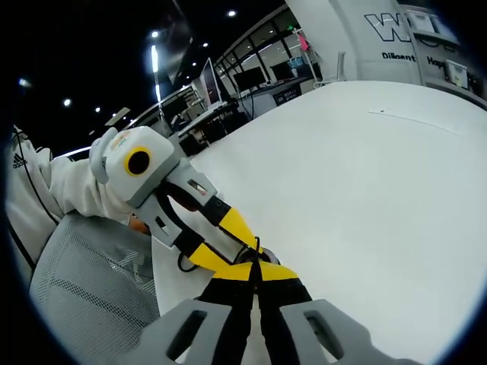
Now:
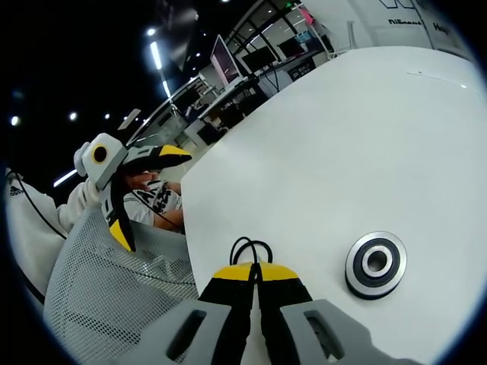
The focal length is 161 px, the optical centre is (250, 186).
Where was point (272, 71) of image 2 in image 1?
[259, 93]
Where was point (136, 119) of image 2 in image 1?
[124, 117]
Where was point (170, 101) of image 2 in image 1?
[159, 106]
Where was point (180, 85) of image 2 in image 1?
[172, 91]
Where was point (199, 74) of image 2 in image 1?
[192, 84]
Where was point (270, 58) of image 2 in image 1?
[260, 79]
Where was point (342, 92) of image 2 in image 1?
[298, 130]
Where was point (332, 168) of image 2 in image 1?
[256, 200]
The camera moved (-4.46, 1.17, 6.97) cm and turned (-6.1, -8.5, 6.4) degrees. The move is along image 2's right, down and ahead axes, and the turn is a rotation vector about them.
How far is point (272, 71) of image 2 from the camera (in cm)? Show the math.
Match in image 1: (259, 93)
Lens distortion: too large to triangulate
Depth by eye ≈ 165.0 cm
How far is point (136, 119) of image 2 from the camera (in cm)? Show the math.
Match in image 1: (124, 117)
Lens distortion: too large to triangulate
Depth by eye ≈ 402.7 cm
